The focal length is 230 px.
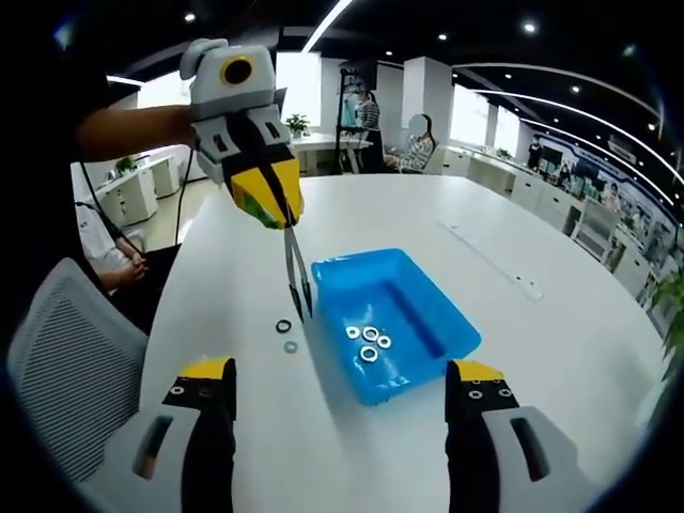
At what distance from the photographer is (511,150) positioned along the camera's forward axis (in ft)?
13.484

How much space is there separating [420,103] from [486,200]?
3681mm

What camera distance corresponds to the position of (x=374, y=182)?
768mm

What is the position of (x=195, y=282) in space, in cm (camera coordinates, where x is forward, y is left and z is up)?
(29.6, 22.9, -3.2)

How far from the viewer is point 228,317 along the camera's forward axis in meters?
0.249

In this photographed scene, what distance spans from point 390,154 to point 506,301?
2483 millimetres

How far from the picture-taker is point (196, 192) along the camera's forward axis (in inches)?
121.50

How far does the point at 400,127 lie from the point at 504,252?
4.363 meters

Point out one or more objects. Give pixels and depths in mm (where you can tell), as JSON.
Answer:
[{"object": "container", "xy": [428, 322], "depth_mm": 241}, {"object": "tweezers", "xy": [292, 262]}]

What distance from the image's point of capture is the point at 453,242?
1.405 feet

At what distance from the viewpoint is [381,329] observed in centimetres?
24.6

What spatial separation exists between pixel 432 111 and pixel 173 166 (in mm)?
4843

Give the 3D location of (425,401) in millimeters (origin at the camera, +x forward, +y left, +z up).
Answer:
(174, -78, -132)

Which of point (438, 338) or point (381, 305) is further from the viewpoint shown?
point (381, 305)

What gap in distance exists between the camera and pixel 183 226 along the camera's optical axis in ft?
6.815

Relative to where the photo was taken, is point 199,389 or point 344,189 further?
point 344,189

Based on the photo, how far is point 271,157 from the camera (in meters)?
0.149

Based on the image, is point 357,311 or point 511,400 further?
point 357,311
